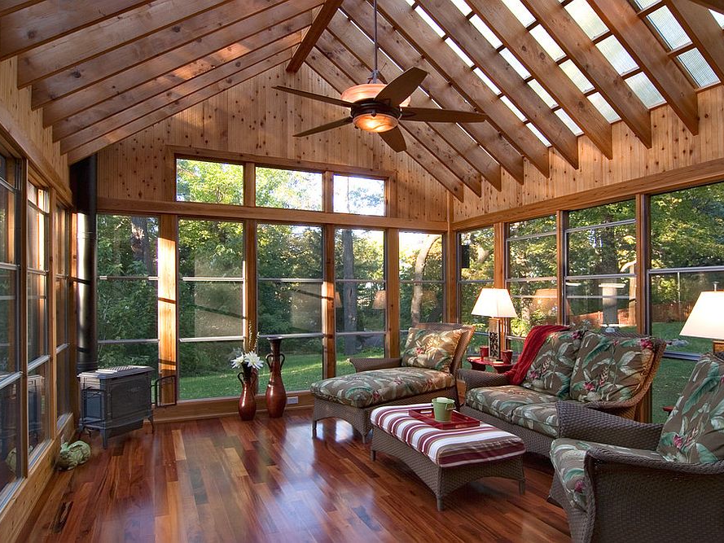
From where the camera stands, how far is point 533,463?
4014 mm

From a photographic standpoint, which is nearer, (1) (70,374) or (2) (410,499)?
(2) (410,499)

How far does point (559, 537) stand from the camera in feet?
9.07

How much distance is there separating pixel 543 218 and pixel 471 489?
3196mm

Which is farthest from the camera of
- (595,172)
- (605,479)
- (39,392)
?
(595,172)

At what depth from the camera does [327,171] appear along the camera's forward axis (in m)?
6.19

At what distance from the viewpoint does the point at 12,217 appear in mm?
3061

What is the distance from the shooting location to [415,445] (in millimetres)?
3350

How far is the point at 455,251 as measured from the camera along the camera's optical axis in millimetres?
6832

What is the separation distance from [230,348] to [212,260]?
1.01 m

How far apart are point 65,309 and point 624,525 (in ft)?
15.6

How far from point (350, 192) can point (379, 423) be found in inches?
130

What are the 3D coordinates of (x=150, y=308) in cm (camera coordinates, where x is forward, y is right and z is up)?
(538, -226, -39)

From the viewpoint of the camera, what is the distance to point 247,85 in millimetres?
5795

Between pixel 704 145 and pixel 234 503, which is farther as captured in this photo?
pixel 704 145

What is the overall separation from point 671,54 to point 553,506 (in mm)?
3335

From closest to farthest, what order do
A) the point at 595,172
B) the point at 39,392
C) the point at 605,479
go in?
the point at 605,479 < the point at 39,392 < the point at 595,172

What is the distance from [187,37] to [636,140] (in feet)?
12.3

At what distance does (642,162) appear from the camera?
170 inches

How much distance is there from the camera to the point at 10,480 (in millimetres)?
2928

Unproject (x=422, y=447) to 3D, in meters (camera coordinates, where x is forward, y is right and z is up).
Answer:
(3.28, 0.40, -1.15)

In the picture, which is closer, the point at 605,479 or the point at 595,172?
the point at 605,479

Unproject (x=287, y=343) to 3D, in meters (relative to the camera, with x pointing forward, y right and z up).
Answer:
(5.97, -0.88, -0.86)
